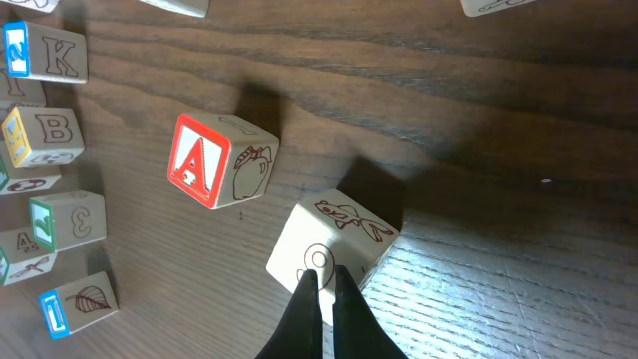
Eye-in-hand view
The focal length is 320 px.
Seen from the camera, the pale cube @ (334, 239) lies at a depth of 9.8 cm.
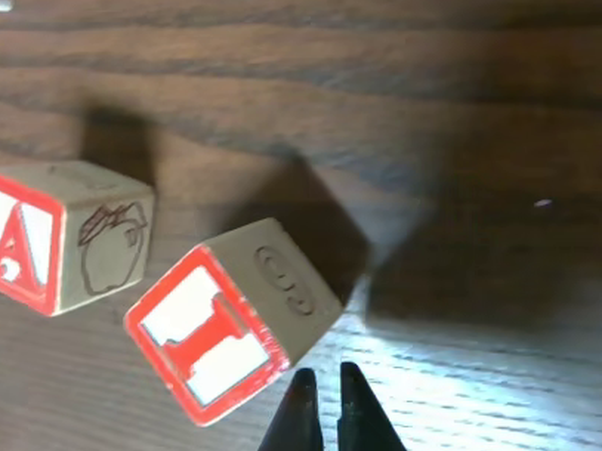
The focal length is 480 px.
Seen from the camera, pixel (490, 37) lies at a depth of 9.2 cm.
